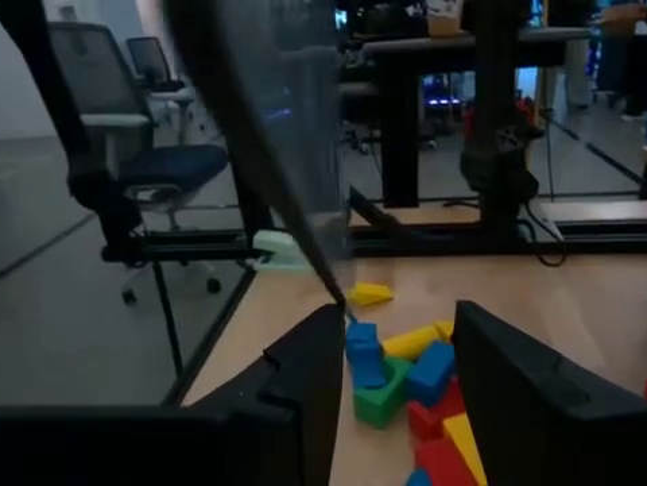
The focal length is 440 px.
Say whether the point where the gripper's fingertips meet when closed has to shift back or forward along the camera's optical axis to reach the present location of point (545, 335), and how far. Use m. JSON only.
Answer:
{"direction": "forward", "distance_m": 0.349}

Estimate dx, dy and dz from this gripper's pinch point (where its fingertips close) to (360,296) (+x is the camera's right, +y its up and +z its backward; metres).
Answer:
(0.030, -0.048, -0.438)

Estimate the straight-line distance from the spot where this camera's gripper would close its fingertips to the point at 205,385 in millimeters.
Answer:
394

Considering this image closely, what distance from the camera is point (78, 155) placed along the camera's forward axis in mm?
670

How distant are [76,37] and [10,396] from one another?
4.509ft

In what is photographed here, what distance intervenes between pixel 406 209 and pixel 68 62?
5.375ft

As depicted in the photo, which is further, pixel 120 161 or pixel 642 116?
pixel 642 116

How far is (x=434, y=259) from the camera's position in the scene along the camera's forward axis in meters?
0.628

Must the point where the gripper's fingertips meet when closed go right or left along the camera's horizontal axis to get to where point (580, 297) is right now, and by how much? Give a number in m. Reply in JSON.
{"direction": "right", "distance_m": 0.296}

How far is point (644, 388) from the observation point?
0.377m

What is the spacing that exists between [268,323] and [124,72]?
1848 mm

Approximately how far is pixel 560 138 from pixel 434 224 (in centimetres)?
356.6

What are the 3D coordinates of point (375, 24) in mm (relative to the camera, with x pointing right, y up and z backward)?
(141, 587, -1167)

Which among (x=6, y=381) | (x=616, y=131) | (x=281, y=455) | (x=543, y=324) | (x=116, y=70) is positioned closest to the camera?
(x=281, y=455)

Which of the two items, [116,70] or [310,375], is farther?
[116,70]

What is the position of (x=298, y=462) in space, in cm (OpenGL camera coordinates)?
(-0.3, -3.1, -6.3)

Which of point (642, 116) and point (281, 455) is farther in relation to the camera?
point (642, 116)

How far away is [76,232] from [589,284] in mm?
2894

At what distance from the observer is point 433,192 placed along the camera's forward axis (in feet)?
9.280

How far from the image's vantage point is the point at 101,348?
170.2 centimetres

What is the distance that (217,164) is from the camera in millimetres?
1964

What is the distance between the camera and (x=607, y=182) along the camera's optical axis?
2.661 metres

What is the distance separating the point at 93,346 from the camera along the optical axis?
67.88 inches

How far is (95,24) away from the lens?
1888 mm

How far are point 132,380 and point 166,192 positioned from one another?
73.0cm

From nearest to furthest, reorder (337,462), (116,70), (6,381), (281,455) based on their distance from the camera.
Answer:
1. (281,455)
2. (337,462)
3. (6,381)
4. (116,70)

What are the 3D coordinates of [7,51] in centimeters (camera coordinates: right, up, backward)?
(-285.2, 172.6, -410.2)
